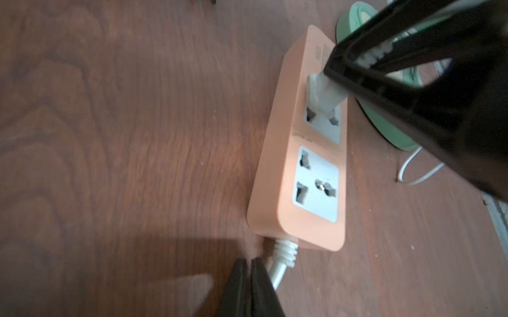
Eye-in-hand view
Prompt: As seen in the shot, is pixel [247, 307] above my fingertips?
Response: no

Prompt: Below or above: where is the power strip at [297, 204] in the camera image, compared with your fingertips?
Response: above

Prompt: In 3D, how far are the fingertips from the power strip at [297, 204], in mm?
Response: 39 mm

